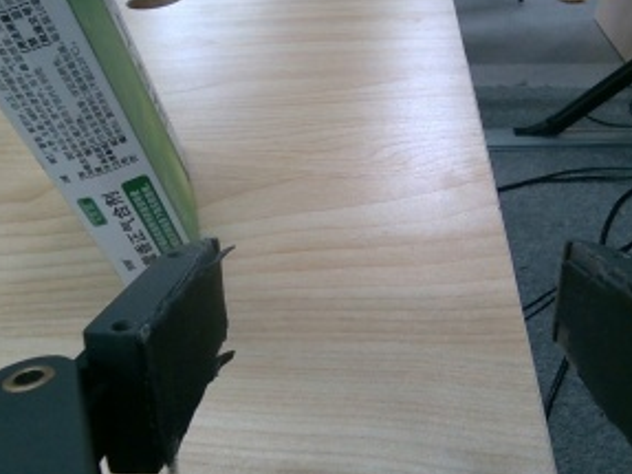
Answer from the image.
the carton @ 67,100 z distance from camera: 127 mm.
